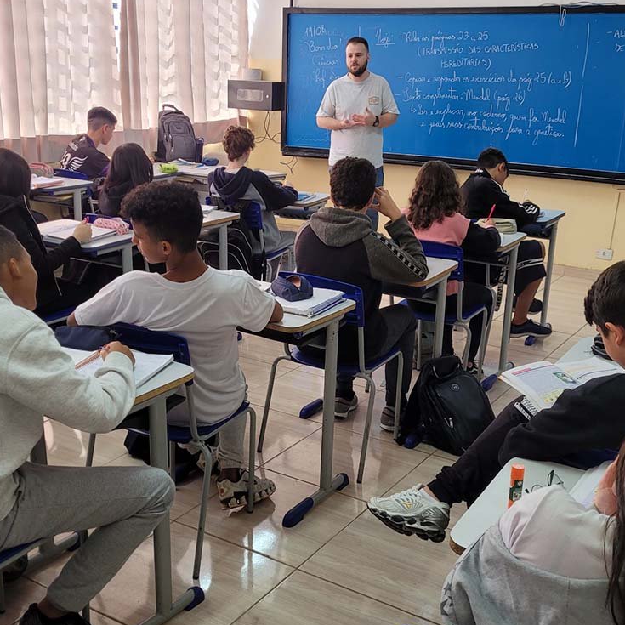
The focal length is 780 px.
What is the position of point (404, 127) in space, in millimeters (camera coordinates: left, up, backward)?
(-858, 1718, -7313)

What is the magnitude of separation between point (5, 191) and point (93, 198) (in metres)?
2.21

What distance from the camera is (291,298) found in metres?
2.87

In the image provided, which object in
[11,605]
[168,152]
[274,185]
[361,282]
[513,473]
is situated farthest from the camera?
[168,152]

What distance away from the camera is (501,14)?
6.59 meters

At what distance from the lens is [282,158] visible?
27.0ft

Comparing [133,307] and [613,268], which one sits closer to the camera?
[613,268]

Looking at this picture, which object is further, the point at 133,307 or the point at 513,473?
the point at 133,307

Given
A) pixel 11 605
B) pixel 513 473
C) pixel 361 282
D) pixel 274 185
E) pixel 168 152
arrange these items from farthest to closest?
1. pixel 168 152
2. pixel 274 185
3. pixel 361 282
4. pixel 11 605
5. pixel 513 473

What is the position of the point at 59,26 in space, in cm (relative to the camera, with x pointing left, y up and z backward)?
(202, 229, -640)

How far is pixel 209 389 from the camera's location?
259 centimetres

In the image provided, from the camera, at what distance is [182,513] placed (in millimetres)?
2926

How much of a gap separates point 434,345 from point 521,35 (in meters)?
3.75

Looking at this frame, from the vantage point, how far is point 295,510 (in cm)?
289

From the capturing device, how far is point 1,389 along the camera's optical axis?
170 cm

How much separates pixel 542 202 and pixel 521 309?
2188 mm

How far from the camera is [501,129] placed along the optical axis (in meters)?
6.83

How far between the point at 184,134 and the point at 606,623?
6180mm

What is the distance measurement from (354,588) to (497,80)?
5326 millimetres

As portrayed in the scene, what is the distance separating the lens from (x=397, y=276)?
330 cm

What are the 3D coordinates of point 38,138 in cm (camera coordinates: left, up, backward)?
(219, 139, -637)

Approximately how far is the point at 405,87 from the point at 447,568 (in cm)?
547

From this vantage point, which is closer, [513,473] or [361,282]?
[513,473]
